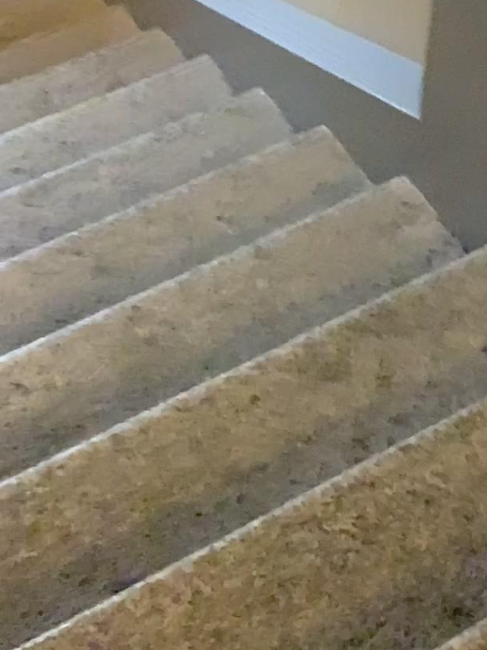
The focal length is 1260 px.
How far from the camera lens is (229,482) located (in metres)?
2.07

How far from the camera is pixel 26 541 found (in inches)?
80.1

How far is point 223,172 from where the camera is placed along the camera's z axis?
2.96 meters

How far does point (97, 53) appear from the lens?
3880 millimetres

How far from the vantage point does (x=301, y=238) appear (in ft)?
8.58

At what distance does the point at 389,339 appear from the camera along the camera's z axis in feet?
7.27

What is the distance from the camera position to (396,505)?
6.15 feet

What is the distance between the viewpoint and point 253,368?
7.32 ft

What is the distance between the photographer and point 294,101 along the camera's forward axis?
116 inches
